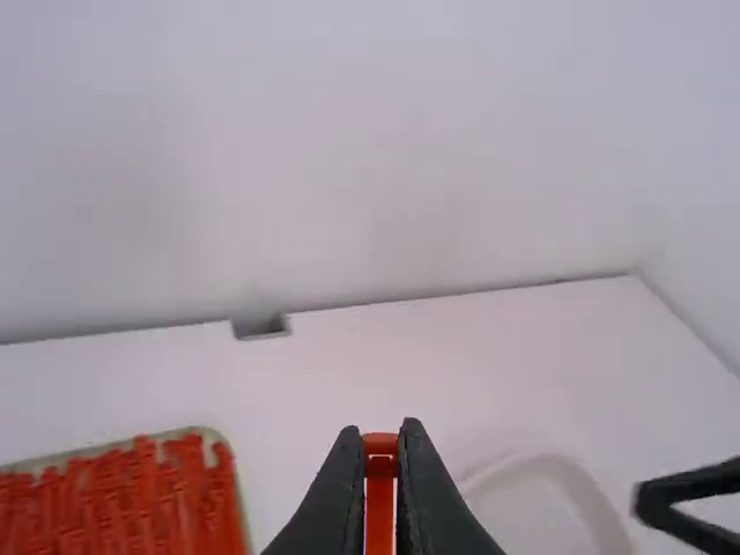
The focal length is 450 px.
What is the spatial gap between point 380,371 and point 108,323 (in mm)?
297

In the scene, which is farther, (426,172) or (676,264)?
(676,264)

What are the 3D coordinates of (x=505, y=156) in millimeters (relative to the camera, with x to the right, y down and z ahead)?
(150, -149, 537)

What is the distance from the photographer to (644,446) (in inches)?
23.57

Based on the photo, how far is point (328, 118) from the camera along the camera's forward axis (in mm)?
402

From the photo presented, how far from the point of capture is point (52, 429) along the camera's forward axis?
368mm

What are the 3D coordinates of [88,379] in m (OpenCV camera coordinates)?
(-0.265, 0.089, 0.407)

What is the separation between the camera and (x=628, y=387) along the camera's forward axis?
0.673 m

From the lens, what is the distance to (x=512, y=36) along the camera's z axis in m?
0.423

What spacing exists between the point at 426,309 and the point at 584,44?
366mm

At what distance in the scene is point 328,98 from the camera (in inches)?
15.28

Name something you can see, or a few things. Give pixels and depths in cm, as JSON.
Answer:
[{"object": "faint white round dish", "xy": [539, 487], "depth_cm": 49.3}]

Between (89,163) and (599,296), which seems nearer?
(89,163)

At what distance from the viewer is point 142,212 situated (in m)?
0.391

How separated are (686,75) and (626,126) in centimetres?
8.8

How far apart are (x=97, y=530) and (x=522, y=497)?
39.0cm

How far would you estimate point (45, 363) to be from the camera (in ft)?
1.327

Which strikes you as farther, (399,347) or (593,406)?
(593,406)
